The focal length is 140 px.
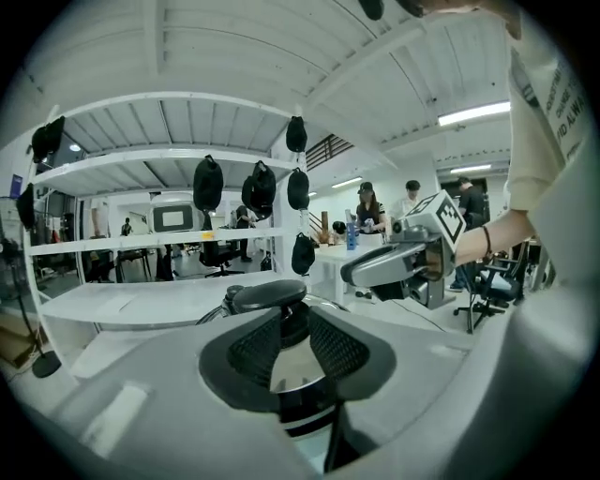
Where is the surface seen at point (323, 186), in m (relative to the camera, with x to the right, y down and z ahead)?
(1.114, -2.067, 5.399)

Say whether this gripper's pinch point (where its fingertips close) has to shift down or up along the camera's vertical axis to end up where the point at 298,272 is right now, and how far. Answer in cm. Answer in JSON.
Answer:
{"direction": "down", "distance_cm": 16.9}

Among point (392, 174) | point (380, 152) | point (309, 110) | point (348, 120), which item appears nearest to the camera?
point (309, 110)

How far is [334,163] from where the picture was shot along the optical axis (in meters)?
4.006

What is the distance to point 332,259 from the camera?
130.0 centimetres

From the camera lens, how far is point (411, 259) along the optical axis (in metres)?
0.134

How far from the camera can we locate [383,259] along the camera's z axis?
0.470ft

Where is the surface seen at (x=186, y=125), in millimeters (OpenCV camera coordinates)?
(-839, -865, 745)

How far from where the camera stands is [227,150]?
1186 mm

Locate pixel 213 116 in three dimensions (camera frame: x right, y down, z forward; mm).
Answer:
(-592, -871, 744)

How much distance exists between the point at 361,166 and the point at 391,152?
122.2 cm

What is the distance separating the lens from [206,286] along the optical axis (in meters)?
0.962

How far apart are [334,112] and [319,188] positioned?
377.9 cm

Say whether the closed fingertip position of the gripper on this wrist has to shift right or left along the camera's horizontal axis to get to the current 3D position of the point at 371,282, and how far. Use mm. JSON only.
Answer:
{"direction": "right", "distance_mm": 79}

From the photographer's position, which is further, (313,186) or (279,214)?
(313,186)

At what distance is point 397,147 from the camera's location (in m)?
2.357

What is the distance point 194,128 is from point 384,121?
292.4 cm

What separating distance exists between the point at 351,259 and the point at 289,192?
825mm

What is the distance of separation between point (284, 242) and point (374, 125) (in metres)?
2.773

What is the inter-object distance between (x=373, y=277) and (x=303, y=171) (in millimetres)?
907

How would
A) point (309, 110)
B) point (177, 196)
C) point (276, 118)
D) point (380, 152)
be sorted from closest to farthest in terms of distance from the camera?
point (177, 196), point (276, 118), point (309, 110), point (380, 152)

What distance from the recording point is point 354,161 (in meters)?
3.696

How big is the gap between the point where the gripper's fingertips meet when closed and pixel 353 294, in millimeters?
2226

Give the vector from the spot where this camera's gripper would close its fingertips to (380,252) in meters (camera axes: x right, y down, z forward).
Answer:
(0.126, -0.030, 0.096)

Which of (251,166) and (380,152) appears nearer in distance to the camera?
(251,166)

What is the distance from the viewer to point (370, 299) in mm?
1787
